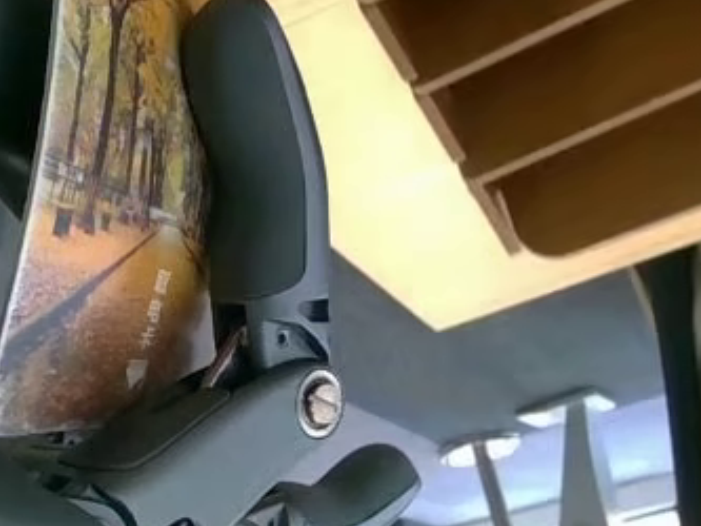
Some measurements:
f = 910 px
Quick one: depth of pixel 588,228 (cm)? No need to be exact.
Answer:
roughly 23 centimetres
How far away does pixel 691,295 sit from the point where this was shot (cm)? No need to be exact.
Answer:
roughly 72 centimetres
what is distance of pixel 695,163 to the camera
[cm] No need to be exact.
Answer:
roughly 22 centimetres
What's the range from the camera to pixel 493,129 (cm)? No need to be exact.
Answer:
roughly 21 centimetres
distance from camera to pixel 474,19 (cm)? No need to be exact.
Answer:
roughly 19 centimetres
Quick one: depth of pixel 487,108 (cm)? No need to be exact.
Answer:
roughly 21 centimetres
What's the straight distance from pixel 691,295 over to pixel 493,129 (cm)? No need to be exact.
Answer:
roughly 56 centimetres
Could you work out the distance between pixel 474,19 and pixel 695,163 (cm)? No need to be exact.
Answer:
roughly 7 centimetres
